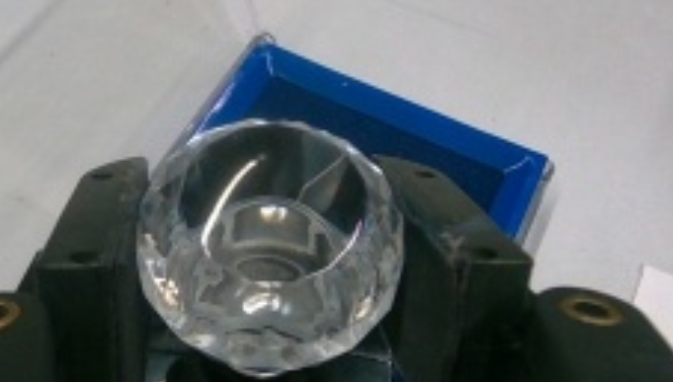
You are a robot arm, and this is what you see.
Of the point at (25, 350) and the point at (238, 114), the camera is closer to the point at (25, 350).
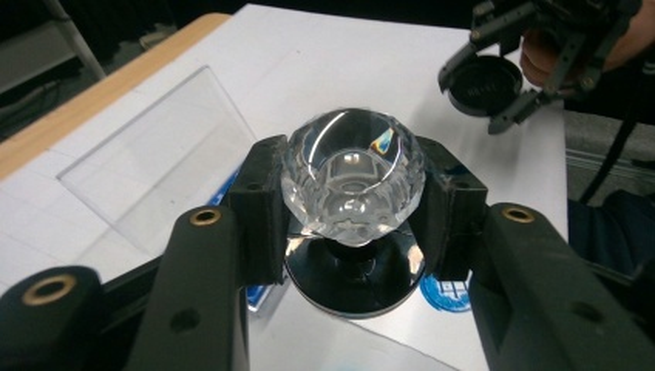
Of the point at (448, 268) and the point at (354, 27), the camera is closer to the point at (448, 268).
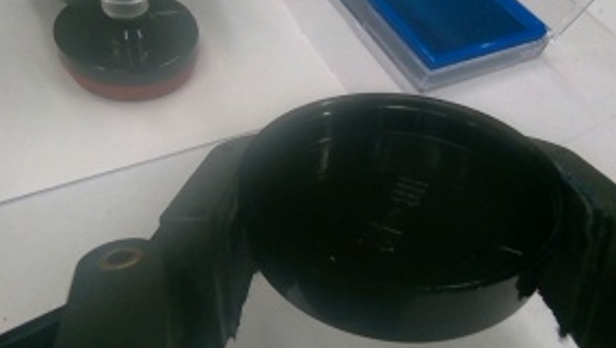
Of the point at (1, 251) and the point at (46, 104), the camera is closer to the point at (1, 251).
